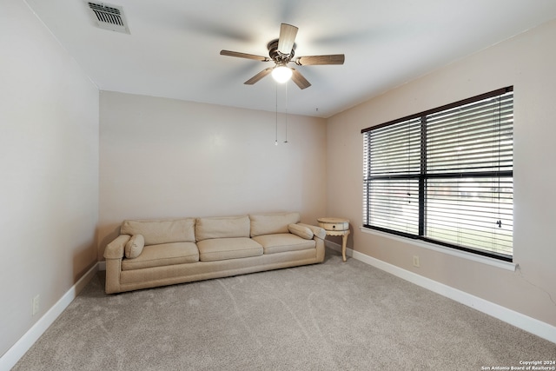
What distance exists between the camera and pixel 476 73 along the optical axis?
2451mm

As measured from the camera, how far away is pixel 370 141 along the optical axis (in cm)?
387

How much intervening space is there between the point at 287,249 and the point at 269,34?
270 centimetres

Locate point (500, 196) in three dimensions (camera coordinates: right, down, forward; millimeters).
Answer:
(2111, 107, 2279)

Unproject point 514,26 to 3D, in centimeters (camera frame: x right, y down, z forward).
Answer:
(200, -135, 204)

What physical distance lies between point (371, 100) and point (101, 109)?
402 centimetres

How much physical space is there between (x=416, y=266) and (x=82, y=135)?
14.4 ft

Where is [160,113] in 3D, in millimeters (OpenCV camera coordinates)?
(-1836, -1125, 3754)

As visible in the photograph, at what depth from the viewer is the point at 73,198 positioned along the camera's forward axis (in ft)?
8.66

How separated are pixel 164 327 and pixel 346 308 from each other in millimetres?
1723

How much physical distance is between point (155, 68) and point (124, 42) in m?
0.50

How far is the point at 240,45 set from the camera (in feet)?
7.79

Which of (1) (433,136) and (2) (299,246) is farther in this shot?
(2) (299,246)

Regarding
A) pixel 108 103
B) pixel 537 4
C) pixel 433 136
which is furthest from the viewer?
pixel 108 103

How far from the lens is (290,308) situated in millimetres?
2434

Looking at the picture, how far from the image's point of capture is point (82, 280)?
2.86 metres

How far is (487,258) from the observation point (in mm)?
2350

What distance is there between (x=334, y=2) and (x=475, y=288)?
2.95 m

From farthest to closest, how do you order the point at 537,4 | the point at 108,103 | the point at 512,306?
1. the point at 108,103
2. the point at 512,306
3. the point at 537,4

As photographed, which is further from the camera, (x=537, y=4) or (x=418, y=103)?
(x=418, y=103)

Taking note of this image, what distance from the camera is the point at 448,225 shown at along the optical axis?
2725 millimetres

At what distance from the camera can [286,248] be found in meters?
3.54
